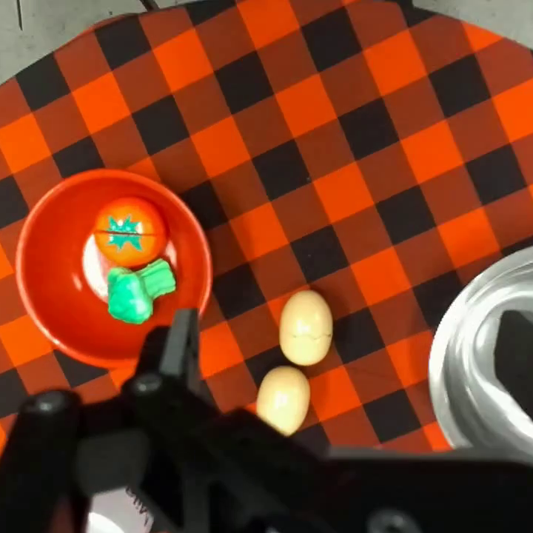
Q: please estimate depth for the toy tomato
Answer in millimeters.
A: The toy tomato sits about 438 mm away.
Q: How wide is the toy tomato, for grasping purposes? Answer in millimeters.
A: Roughly 57 mm.
